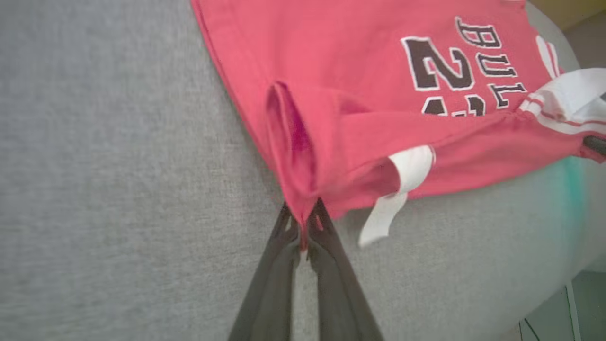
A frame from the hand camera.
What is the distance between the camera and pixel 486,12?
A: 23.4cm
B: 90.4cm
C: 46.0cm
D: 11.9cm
A
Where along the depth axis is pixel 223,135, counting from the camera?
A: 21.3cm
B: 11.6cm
B
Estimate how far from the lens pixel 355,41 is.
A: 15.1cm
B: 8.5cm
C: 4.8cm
A
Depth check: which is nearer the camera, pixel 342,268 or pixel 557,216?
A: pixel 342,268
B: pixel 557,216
A
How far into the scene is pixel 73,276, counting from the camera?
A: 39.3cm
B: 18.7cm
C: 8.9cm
C
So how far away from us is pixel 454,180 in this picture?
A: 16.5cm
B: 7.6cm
A
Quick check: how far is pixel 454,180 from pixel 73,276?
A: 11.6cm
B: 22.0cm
B
